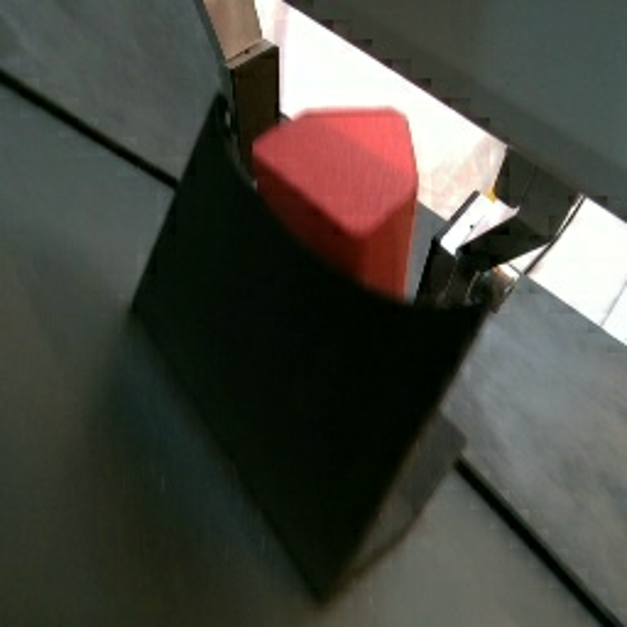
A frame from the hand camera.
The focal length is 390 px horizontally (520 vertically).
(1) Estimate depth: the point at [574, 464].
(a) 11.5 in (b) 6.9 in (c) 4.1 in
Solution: a
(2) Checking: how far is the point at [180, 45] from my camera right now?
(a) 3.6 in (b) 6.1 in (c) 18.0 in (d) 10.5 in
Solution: c
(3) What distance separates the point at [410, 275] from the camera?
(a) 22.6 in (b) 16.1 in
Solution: b
